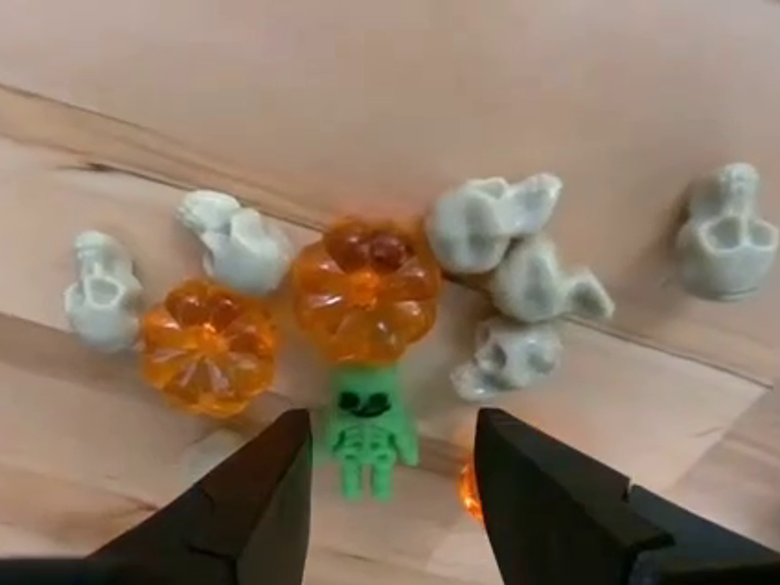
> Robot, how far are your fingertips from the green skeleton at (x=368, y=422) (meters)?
approx 0.007 m
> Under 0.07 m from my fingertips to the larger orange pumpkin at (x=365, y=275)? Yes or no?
yes
